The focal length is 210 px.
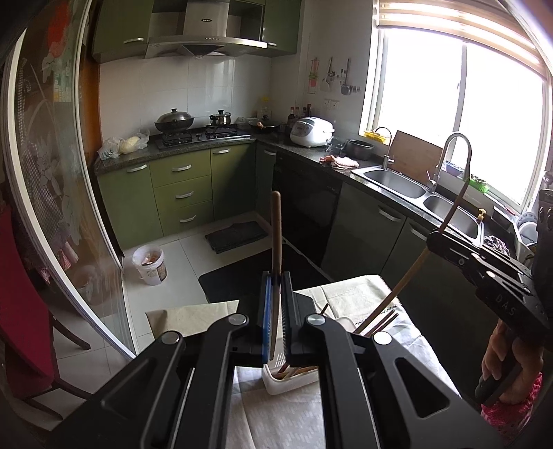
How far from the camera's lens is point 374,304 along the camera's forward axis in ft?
1.59

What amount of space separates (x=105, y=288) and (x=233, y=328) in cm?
116.8

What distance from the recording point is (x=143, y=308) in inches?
44.06

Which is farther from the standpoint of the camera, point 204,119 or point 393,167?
point 204,119

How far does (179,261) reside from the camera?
59.01 inches

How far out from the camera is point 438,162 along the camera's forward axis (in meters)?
0.99

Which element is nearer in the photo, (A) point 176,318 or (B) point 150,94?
(A) point 176,318

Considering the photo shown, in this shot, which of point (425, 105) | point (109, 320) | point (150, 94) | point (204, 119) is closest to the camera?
point (109, 320)

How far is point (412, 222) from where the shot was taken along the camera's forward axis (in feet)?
2.62

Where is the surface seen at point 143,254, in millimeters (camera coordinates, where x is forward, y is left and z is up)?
(1300, 930, -201)

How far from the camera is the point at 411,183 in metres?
1.09

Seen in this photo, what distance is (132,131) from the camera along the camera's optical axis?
1.40 m

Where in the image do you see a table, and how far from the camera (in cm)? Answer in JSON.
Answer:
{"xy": [349, 286], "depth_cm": 53.7}

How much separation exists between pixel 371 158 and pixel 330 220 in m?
0.60

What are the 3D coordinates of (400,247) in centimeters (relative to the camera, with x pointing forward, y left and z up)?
(88.1, -59.8, -10.1)

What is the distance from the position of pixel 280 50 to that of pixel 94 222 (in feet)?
6.47

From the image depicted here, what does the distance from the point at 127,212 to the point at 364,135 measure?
6.102ft

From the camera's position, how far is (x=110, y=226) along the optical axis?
1.26 m
